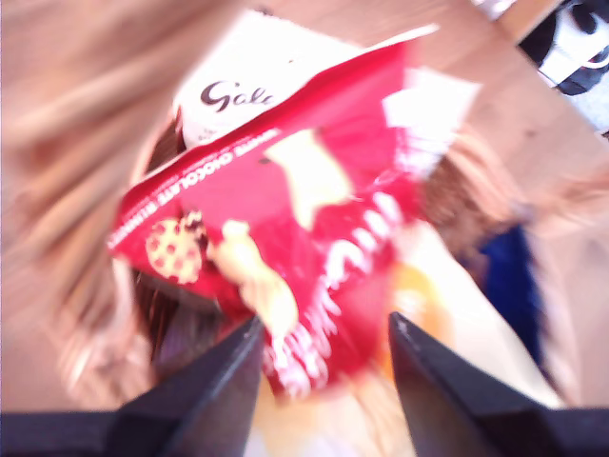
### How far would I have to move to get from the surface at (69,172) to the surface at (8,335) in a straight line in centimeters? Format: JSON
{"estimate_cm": 10.7}

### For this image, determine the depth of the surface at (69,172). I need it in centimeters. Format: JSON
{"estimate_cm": 28.7}

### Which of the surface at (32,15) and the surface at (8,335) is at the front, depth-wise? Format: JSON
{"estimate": "surface at (8,335)"}

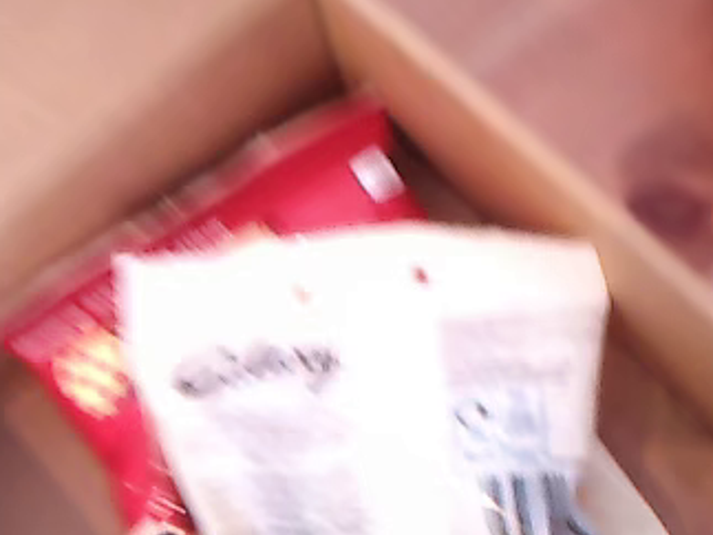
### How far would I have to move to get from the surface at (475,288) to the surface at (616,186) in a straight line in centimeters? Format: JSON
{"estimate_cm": 7.1}

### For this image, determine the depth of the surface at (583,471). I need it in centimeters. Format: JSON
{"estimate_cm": 22.9}

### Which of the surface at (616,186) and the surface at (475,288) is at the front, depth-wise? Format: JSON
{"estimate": "surface at (475,288)"}

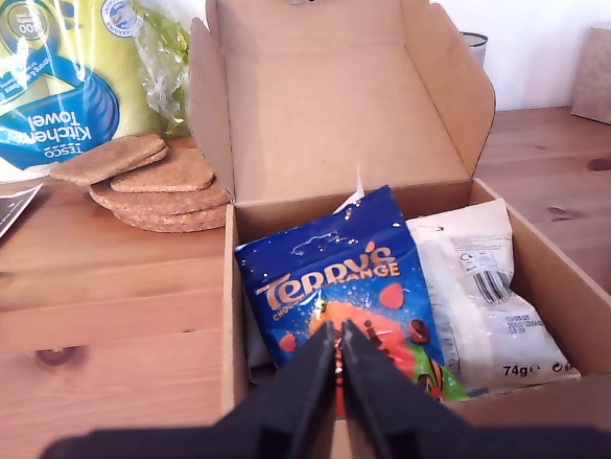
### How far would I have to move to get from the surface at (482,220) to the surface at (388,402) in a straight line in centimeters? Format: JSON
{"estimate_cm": 27.9}

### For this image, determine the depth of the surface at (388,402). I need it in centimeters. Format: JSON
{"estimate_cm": 8.6}

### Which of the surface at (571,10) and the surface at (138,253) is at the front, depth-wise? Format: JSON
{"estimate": "surface at (138,253)"}

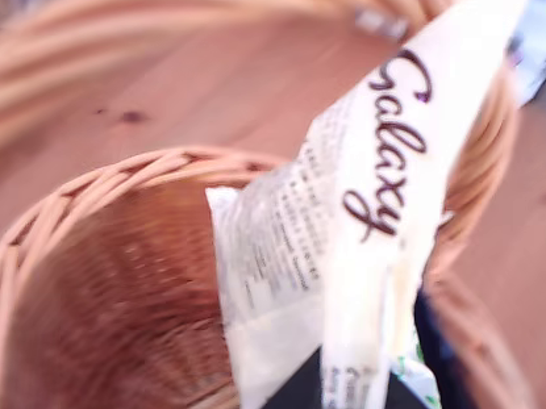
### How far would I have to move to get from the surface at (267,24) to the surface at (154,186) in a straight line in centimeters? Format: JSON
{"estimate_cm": 29.0}

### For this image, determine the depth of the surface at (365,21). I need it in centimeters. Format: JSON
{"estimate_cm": 51.1}

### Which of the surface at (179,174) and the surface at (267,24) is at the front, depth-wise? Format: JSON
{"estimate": "surface at (179,174)"}

